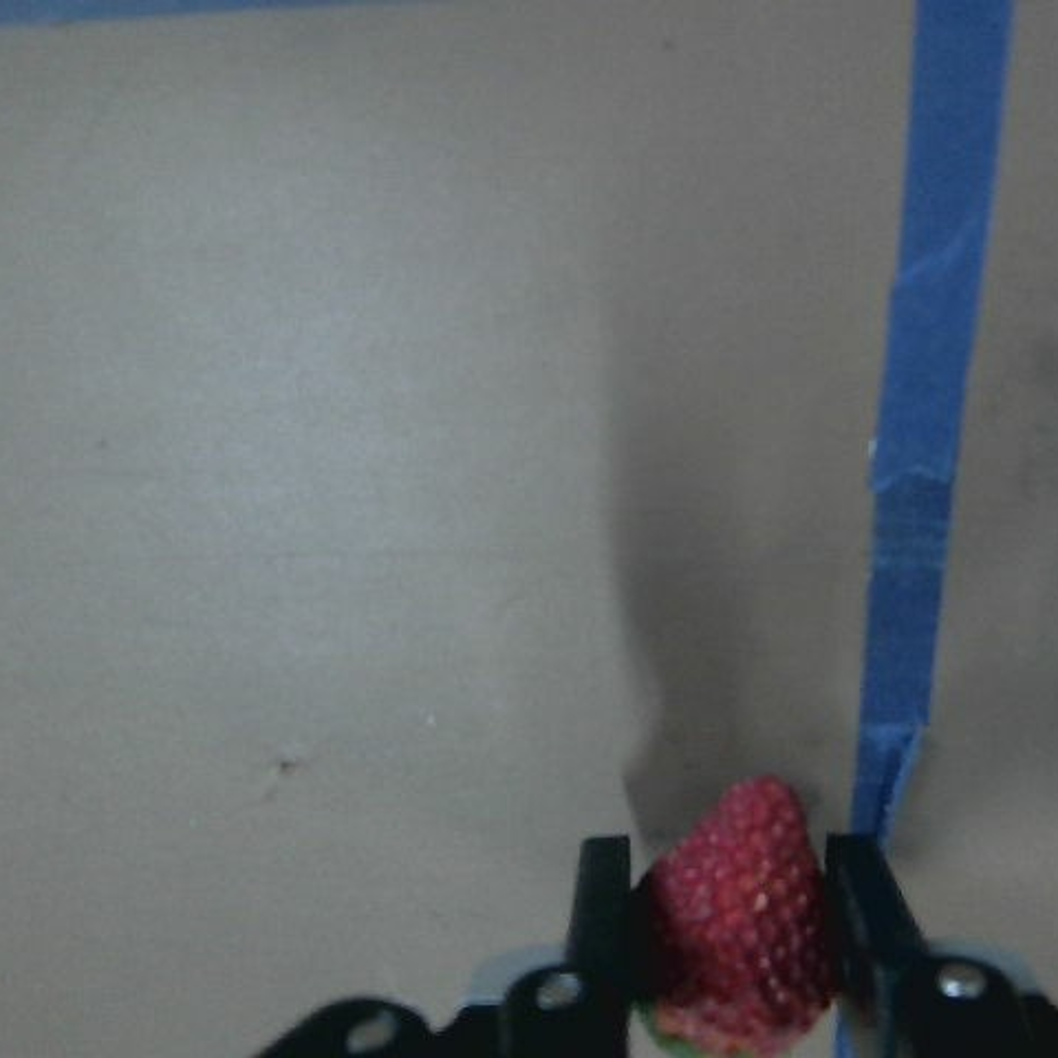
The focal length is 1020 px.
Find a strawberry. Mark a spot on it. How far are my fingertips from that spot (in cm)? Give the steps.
Where the fingertips would meet: at (729, 901), depth ≈ 16.0 cm
Strawberry: at (743, 975), depth ≈ 13.5 cm
Forward = object depth - fingertip depth = 13.5 - 16.0 = -2.5 cm
Right of the fingertips ≈ 0.0 cm
Down from the fingertips ≈ 0.1 cm
Distance = √(forward² + right² + down²) = √((-2.5)² + 0.0² + 0.1²) = 2.5 cm
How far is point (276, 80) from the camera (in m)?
0.11
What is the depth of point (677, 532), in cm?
13.8
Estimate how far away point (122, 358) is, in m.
0.13
